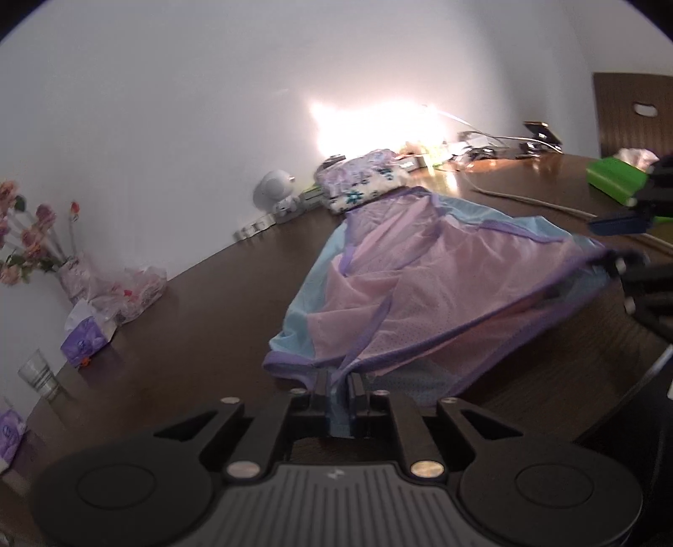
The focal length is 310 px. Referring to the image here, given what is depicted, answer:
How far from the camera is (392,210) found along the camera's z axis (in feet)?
1.52

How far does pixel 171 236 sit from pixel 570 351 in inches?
36.54

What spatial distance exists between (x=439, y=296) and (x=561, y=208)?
0.24m

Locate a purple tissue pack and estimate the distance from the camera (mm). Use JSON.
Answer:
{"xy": [84, 341], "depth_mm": 551}

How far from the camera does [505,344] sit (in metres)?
0.15

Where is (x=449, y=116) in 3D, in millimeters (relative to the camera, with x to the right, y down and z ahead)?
(319, -546, 750)

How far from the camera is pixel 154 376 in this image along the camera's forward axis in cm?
34.4

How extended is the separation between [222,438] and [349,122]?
843 millimetres

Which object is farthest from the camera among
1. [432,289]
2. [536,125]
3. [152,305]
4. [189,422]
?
[152,305]

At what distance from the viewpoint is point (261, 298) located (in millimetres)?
404

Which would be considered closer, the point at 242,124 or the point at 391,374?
the point at 391,374

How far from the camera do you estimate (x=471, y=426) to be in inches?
2.92

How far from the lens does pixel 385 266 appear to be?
1.008 feet

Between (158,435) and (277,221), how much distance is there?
774 millimetres

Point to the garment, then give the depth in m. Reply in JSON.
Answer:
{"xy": [429, 286], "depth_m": 0.202}

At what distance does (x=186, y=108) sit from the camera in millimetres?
646

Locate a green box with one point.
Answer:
[616,179]

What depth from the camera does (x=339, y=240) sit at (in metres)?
0.44

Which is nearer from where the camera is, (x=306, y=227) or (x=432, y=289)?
(x=432, y=289)

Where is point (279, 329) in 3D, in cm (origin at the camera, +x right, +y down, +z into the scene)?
(-5.9, 2.4, 31.1)
